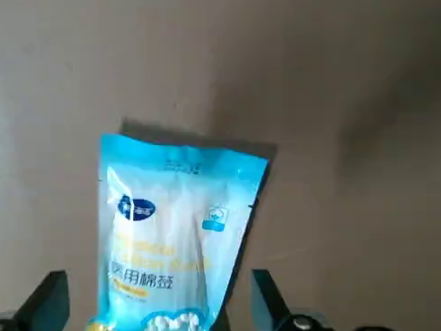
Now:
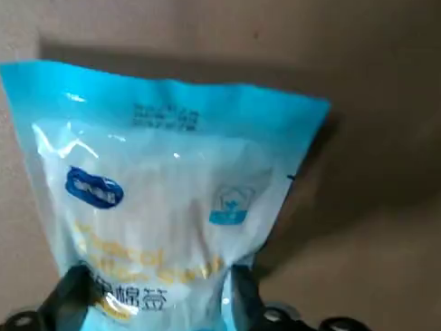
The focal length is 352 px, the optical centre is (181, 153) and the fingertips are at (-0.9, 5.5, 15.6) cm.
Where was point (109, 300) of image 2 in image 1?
[135, 283]
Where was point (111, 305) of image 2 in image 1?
[136, 287]
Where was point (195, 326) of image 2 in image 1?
[189, 304]
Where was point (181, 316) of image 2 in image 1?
[181, 295]
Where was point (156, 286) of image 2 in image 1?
[167, 273]
